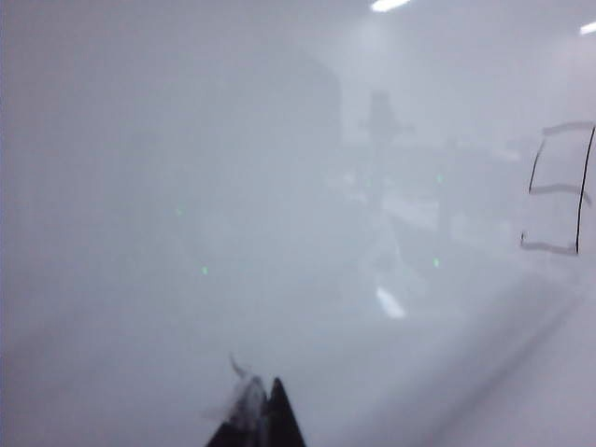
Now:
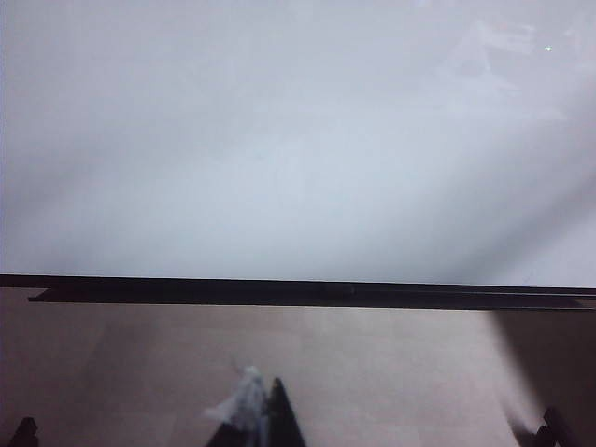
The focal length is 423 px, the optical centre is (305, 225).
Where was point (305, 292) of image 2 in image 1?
out of view
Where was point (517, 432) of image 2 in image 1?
out of view
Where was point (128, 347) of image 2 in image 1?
out of view
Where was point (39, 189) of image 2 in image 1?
out of view
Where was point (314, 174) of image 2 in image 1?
out of view
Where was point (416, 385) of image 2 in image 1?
out of view
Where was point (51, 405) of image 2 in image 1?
out of view
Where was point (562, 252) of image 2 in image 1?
out of view
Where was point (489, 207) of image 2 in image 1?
out of view
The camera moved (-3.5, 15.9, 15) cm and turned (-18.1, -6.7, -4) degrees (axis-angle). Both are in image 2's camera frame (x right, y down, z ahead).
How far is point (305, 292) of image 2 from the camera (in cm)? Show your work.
Match in image 1: out of view, so can't triangulate
Depth: about 47.8 cm
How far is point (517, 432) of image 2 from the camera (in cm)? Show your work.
Match in image 1: out of view, so can't triangulate
Depth: about 115.6 cm
